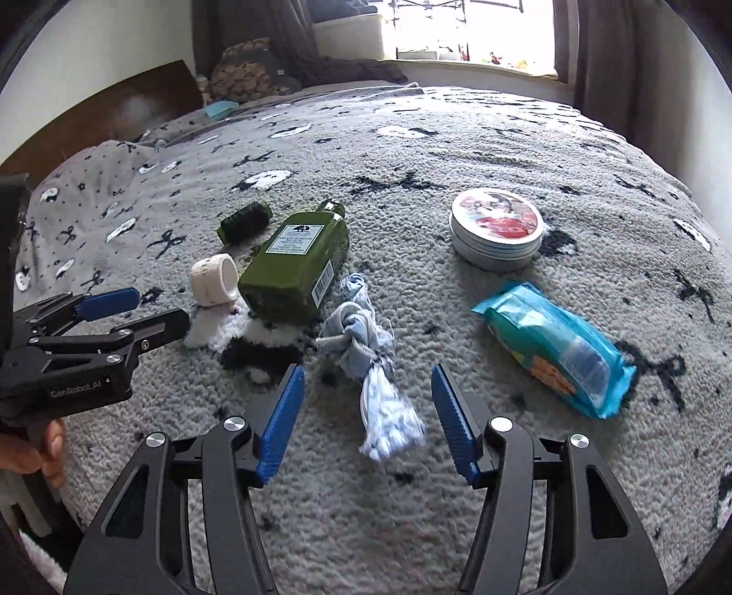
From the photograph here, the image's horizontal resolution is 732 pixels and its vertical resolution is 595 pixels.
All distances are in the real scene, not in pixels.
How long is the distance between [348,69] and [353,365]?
1.568 m

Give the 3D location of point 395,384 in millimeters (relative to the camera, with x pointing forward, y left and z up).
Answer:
(134, -15, -41)

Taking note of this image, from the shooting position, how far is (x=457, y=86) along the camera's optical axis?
3.526 feet

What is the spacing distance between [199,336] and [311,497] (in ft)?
0.421

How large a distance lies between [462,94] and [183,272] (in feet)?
3.196

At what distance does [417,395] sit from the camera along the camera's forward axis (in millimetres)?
128

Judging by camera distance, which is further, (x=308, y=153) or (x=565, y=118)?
(x=565, y=118)

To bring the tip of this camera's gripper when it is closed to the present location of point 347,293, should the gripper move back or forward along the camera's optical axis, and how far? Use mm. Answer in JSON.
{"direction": "forward", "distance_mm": 36}

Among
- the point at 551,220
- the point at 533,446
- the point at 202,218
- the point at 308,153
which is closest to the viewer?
the point at 533,446

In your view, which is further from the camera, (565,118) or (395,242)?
(565,118)

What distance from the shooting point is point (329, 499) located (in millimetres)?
99

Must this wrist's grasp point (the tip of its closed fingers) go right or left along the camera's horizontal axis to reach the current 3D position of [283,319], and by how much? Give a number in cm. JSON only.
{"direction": "left", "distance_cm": 5.0}

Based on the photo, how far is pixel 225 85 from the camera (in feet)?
3.579

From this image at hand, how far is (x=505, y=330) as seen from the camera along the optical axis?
0.420 feet

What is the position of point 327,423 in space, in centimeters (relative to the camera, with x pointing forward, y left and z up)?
(12.5, 1.8, -5.8)

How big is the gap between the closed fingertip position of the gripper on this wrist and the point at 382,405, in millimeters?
30

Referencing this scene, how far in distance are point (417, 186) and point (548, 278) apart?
6.16 inches

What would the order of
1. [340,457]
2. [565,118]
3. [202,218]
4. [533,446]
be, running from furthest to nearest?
[565,118]
[202,218]
[340,457]
[533,446]

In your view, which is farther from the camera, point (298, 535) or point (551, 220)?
point (551, 220)

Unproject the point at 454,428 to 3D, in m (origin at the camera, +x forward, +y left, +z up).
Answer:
(0.083, -0.029, -0.042)

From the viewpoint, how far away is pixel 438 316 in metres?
0.158

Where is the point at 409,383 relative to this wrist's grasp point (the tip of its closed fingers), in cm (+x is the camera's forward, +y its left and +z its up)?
(0.4, -2.1, -0.4)

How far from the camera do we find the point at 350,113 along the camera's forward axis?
0.532 m

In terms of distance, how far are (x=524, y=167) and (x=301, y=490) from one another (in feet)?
1.243

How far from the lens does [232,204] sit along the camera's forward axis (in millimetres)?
303

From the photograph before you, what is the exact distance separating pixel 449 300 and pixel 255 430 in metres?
0.128

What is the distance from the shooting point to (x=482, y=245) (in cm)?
16.4
